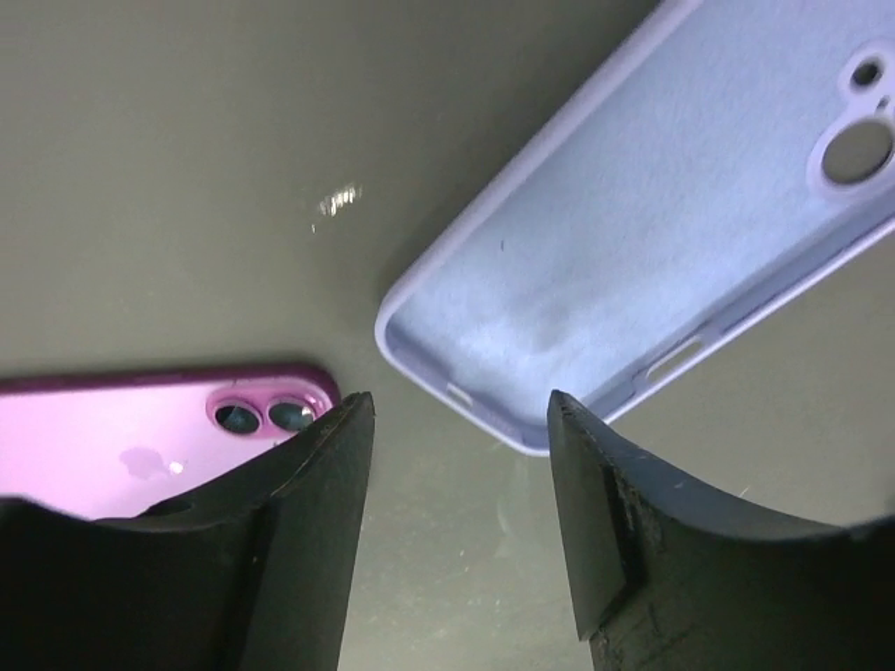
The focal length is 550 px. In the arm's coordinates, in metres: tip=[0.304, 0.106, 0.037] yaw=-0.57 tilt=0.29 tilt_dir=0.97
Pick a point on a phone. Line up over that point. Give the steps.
Phone: at (106, 446)
Spot straight below the gripper: (458, 359)
Error right in the picture ≈ -0.125 m
Error up in the picture ≈ -0.039 m
Picture right, in the arm's axes = (cos(yaw), sin(yaw)) = (cos(-0.57), sin(-0.57)) = (0.842, -0.540)
Picture up, in the arm's axes = (-sin(yaw), cos(yaw)) = (0.540, 0.842)
Move = error right * picture right + error up * picture up = -0.125 * (0.842, -0.540) + (-0.039) * (0.540, 0.842) = (-0.126, 0.035) m
New position = tip + move = (0.304, 0.106) + (-0.126, 0.035) = (0.178, 0.141) m
Distance to move = sqrt((-0.126)^2 + 0.035^2) = 0.131 m
Lined up before moving (within 0.02 m)? 0.131 >= 0.02, so no
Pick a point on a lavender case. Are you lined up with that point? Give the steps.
Lavender case: at (716, 171)
Spot straight below the gripper: (458, 359)
Error right in the picture ≈ 0.062 m
Error up in the picture ≈ 0.059 m
Picture right, in the arm's axes = (cos(yaw), sin(yaw)) = (cos(-0.57), sin(-0.57)) = (0.842, -0.540)
Picture up, in the arm's axes = (-sin(yaw), cos(yaw)) = (0.540, 0.842)
Move = error right * picture right + error up * picture up = 0.062 * (0.842, -0.540) + 0.059 * (0.540, 0.842) = (0.084, 0.016) m
New position = tip + move = (0.304, 0.106) + (0.084, 0.016) = (0.388, 0.122) m
Distance to move = sqrt(0.084^2 + 0.016^2) = 0.086 m
Lined up (within 0.02 m)? 0.086 >= 0.02, so no
